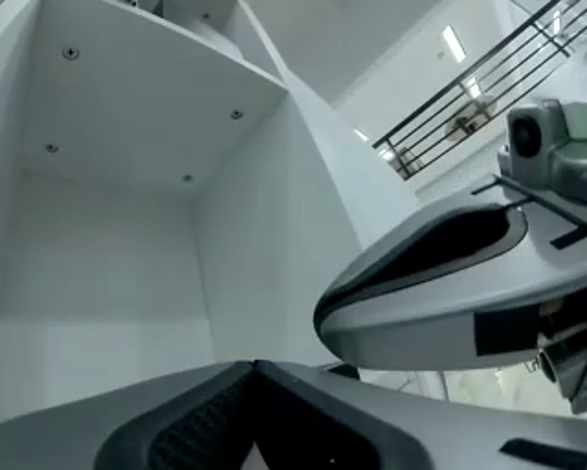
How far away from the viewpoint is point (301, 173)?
11.05 inches

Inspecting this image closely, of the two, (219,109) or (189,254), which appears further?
(189,254)

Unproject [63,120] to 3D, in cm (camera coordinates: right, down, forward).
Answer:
(-23.9, -12.2, 21.8)

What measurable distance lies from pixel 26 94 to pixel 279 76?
278 millimetres

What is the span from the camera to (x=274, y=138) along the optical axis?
1.019 feet

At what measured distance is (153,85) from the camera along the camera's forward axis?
23.5 cm

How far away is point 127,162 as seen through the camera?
1.022 feet

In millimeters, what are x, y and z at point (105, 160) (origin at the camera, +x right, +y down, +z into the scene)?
(-235, -94, 293)

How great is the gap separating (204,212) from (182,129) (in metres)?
0.14

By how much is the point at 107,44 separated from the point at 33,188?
0.666 ft

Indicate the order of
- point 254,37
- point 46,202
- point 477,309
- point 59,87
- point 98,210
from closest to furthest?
1. point 477,309
2. point 59,87
3. point 46,202
4. point 98,210
5. point 254,37

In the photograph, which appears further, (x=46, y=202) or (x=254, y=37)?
(x=254, y=37)

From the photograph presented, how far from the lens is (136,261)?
1.057 ft

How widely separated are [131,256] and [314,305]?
9.41 inches

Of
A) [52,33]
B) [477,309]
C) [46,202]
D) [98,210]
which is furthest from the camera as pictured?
[98,210]

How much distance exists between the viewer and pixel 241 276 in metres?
0.34

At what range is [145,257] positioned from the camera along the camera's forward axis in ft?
1.09

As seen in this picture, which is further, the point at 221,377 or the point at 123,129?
the point at 123,129

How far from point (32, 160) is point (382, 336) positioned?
0.39 metres

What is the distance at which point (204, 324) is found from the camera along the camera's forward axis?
0.36 metres

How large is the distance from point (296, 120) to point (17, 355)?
381 mm

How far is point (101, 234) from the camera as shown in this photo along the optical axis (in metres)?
0.30

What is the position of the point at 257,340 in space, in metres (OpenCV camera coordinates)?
(-0.040, 0.123, 0.308)
